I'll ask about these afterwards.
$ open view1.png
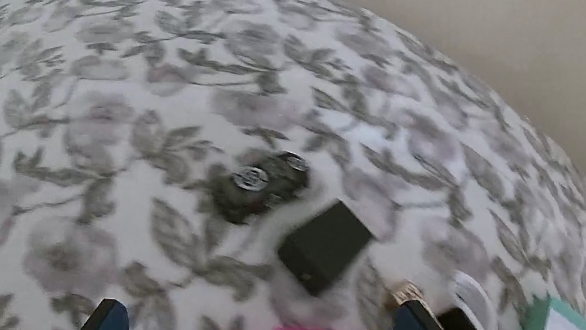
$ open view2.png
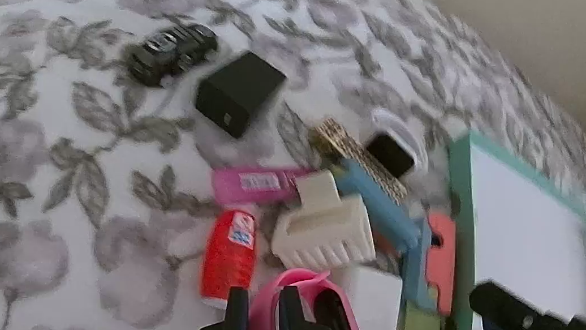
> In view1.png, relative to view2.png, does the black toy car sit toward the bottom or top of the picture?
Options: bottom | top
bottom
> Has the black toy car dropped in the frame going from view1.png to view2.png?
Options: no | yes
no
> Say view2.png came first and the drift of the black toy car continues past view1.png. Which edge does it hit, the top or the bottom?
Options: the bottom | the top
the bottom
